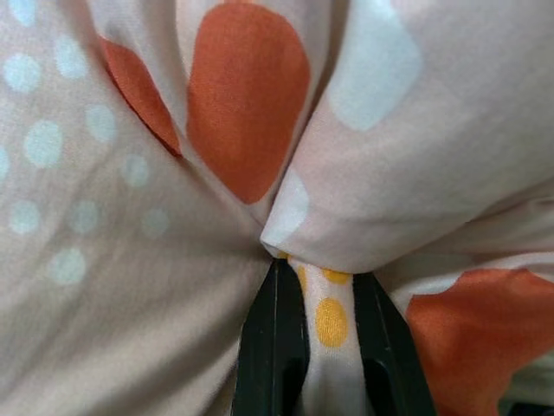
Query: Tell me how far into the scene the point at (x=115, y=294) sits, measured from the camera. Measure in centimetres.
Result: 7.1
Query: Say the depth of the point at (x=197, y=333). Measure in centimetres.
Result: 7.7
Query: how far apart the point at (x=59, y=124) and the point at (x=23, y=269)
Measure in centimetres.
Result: 2.8
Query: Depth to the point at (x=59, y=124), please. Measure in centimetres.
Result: 6.9
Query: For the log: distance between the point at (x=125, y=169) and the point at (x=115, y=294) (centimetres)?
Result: 2.5
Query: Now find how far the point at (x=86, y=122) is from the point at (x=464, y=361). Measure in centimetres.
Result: 10.1
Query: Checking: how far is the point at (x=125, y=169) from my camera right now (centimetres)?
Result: 7.1
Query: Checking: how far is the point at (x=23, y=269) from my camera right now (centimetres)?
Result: 6.5
